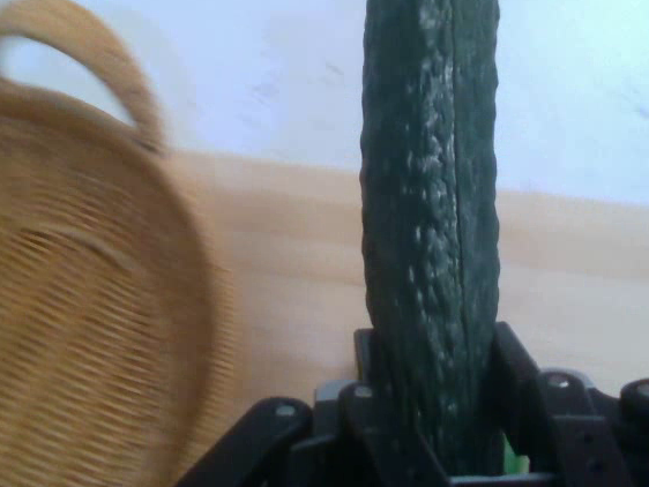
farther from camera: the basket at pixel (x=53, y=320) or the cucumber at pixel (x=431, y=227)?
The basket.
Need depth of the surface at (x=64, y=152) from the camera. Measure in mm. Roughly is fine.
Around 362 mm.
What's the distance from my viewpoint to the surface at (x=245, y=389) in mm? Roughly is fine.
Around 360 mm.
